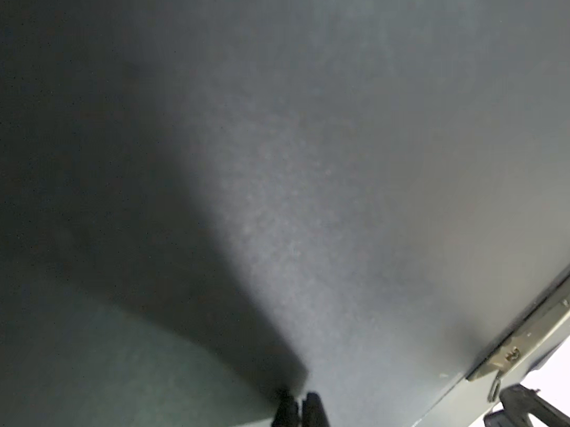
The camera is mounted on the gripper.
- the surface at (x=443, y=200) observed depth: 7.1 centimeters
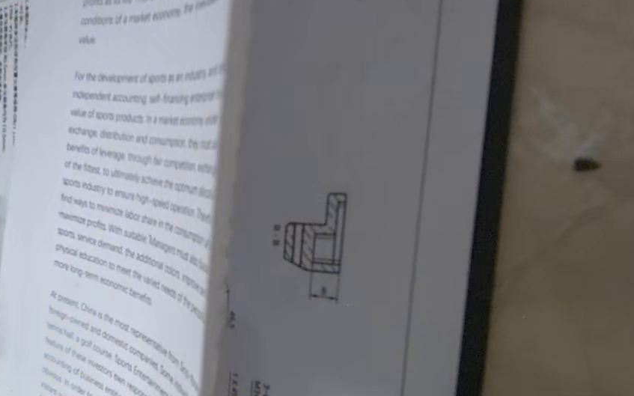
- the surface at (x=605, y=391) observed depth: 12.6 centimeters
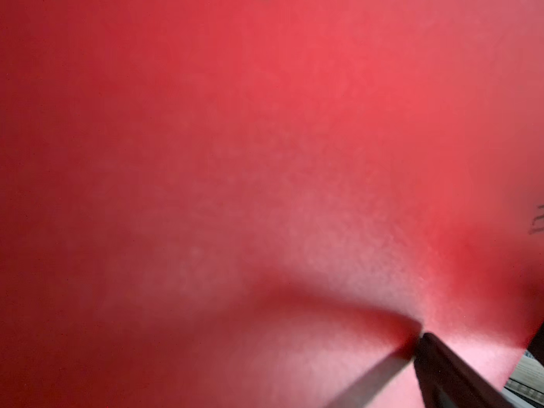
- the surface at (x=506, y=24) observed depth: 5.6 centimeters
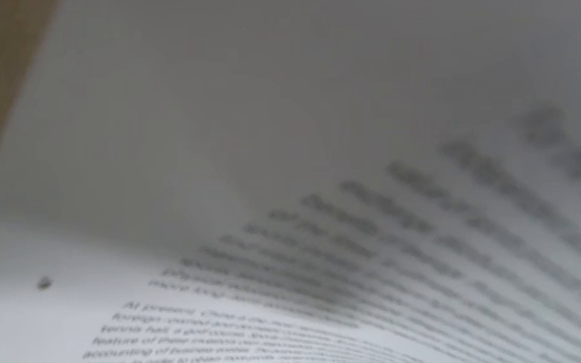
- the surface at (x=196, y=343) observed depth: 9.6 centimeters
